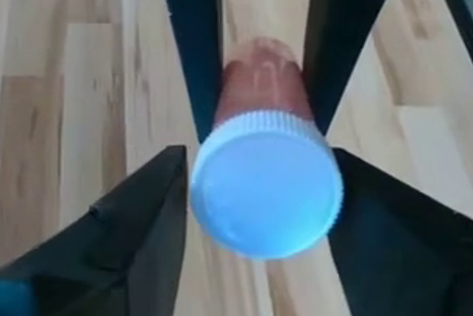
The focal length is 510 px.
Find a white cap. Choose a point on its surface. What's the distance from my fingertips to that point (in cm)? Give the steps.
Where the fingertips would meet: at (264, 172), depth ≈ 11.0 cm
White cap: at (267, 179), depth ≈ 8.7 cm
Forward = object depth - fingertip depth = 8.7 - 11.0 = -2.3 cm
Right of the fingertips ≈ -0.1 cm
Down from the fingertips ≈ -0.3 cm
Total distance = √(forward² + right² + down²) = √((-2.3)² + (-0.1)² + (-0.3)²) = 2.3 cm
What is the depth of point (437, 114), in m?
0.43
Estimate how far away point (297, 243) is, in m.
0.09
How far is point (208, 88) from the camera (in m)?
0.12
